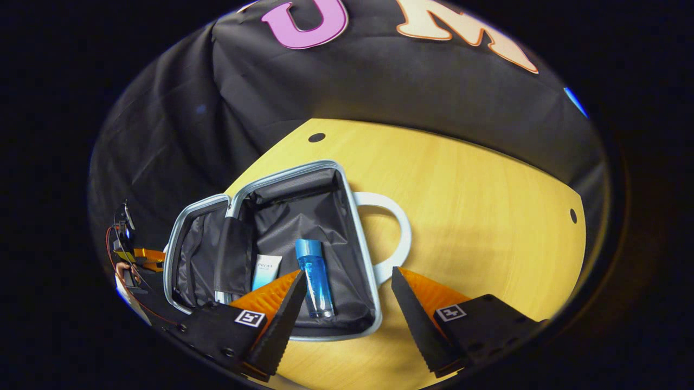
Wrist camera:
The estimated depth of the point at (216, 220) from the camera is 0.304 m.
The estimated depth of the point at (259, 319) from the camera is 0.059 m.
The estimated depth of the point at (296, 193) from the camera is 0.348 m.
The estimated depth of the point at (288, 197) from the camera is 0.355 m.
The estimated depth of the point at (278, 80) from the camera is 0.468 m.
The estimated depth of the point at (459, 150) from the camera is 0.392 m.
